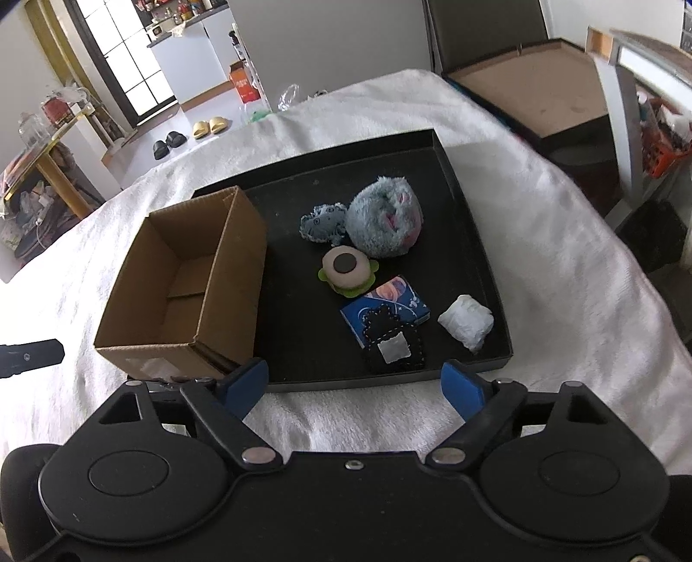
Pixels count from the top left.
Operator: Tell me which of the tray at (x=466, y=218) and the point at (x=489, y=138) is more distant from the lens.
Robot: The point at (x=489, y=138)
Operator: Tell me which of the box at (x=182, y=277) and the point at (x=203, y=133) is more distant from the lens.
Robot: The point at (x=203, y=133)
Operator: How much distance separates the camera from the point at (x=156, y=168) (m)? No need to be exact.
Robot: 1.60 metres
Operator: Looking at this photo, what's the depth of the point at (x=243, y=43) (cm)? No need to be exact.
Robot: 108 centimetres
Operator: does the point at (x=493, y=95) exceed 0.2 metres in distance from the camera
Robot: Yes
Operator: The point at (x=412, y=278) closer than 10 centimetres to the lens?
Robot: No
